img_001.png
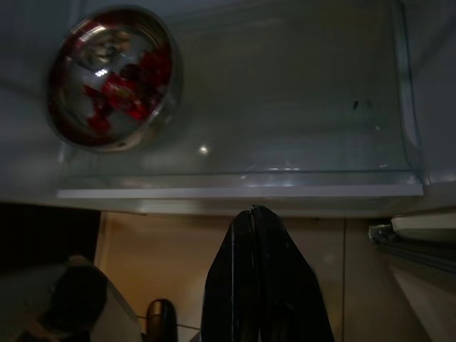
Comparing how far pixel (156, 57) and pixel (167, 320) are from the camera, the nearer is pixel (156, 57).
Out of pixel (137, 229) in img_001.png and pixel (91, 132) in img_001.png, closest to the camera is pixel (91, 132) in img_001.png.
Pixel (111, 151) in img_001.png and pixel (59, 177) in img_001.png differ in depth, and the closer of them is pixel (111, 151) in img_001.png.
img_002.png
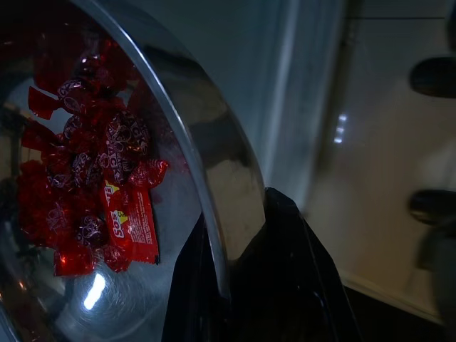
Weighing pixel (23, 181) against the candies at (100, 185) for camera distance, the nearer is the candies at (100, 185).
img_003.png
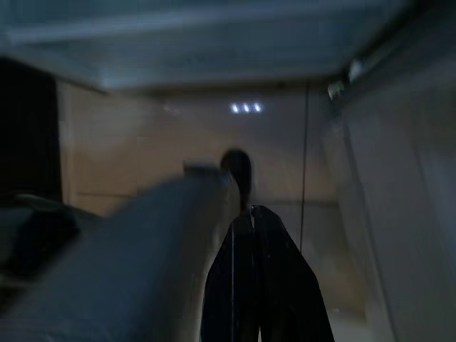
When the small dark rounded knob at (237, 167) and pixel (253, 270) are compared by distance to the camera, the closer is pixel (253, 270).
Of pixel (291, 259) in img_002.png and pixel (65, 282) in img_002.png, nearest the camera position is pixel (291, 259) in img_002.png.
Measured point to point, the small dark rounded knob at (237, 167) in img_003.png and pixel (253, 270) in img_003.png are 22.2 in apart.
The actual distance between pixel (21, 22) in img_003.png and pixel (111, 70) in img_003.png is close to 7.7 in.
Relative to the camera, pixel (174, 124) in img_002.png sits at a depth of 2.4 in.
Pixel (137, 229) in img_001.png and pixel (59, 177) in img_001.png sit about 14.2 in from each other.
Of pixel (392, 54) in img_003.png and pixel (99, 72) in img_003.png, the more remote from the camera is pixel (99, 72) in img_003.png.
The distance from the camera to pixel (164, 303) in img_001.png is 26.8 in.
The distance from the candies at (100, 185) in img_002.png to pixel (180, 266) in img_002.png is 3.7 in.
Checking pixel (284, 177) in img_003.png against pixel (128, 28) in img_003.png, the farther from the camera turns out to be pixel (284, 177) in img_003.png.
